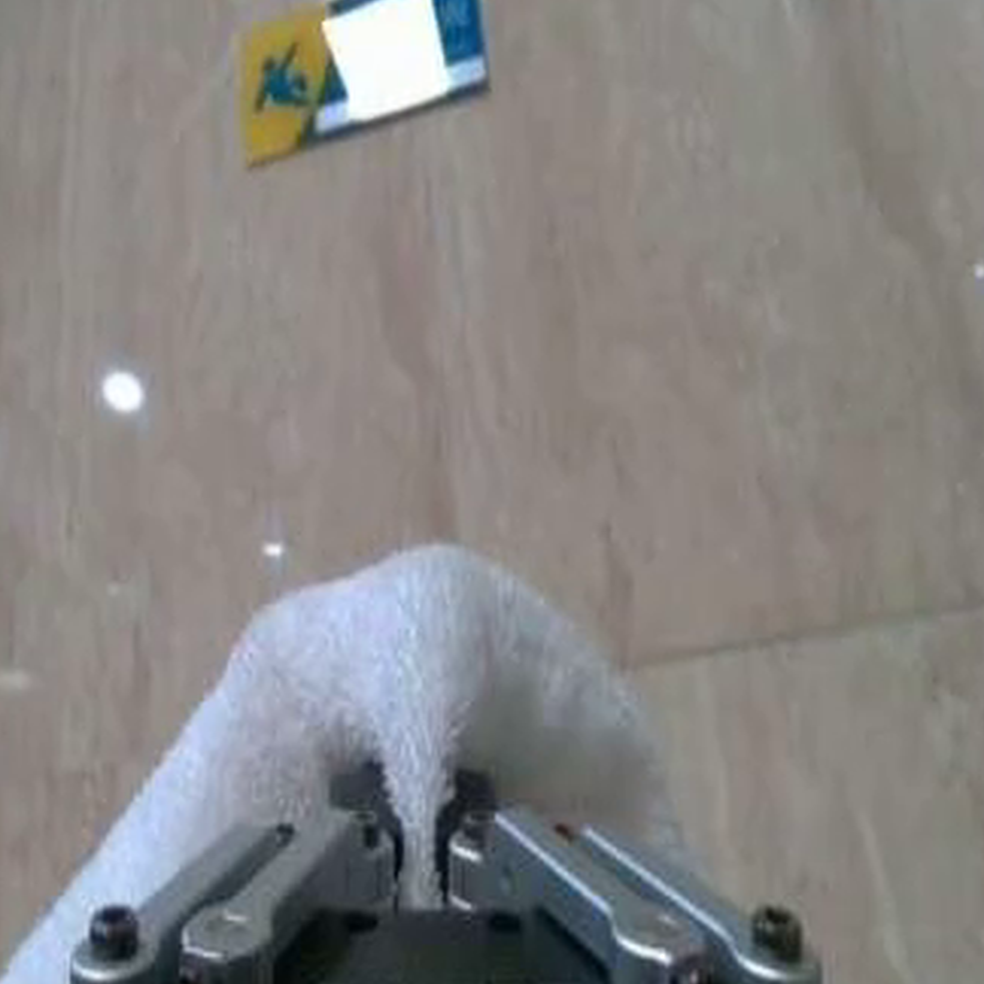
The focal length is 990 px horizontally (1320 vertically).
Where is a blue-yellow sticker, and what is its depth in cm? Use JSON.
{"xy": [393, 47], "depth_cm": 47.6}
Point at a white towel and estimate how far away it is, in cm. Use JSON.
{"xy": [420, 663], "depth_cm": 19.5}
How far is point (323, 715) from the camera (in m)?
0.203
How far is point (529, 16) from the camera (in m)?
0.460
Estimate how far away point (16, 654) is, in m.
0.439
